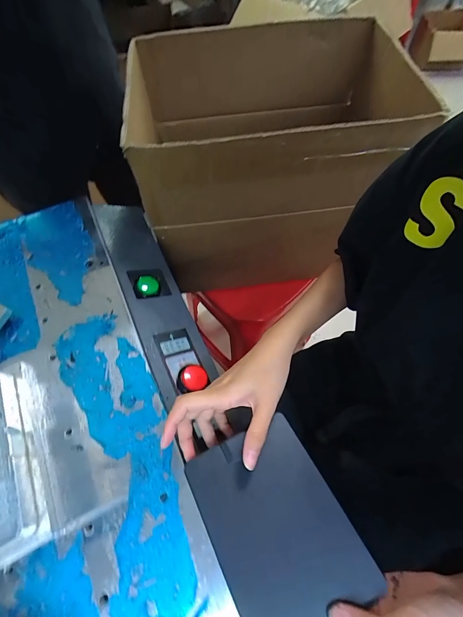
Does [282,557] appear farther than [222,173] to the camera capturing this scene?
No

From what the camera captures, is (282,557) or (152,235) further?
(152,235)

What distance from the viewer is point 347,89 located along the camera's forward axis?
640mm

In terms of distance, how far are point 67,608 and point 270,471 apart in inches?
8.90

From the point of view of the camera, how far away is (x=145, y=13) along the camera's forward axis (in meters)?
1.217

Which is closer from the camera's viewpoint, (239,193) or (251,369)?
(251,369)

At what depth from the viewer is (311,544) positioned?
258mm

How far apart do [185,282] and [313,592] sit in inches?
21.19

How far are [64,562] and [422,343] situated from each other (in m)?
0.405

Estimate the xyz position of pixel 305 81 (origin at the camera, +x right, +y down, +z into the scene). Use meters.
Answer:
(0.158, -0.484, 0.615)

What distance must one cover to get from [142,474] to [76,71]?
63.7cm

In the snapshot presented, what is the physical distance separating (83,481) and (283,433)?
0.729ft

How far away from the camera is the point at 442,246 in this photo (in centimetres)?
23.5

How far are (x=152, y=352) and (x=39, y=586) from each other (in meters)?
0.251

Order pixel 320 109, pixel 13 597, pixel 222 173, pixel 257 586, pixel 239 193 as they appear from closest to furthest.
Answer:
1. pixel 257 586
2. pixel 13 597
3. pixel 222 173
4. pixel 239 193
5. pixel 320 109

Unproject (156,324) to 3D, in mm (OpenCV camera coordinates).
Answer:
(-111, 24, 425)

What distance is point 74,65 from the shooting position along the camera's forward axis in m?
0.481

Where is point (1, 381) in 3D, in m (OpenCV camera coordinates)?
(-0.272, 0.086, 0.341)

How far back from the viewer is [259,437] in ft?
0.894

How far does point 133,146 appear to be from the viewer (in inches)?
14.80

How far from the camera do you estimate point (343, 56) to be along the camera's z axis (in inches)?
22.70

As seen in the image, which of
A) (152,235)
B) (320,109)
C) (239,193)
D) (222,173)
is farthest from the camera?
(320,109)

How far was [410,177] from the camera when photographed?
246 mm
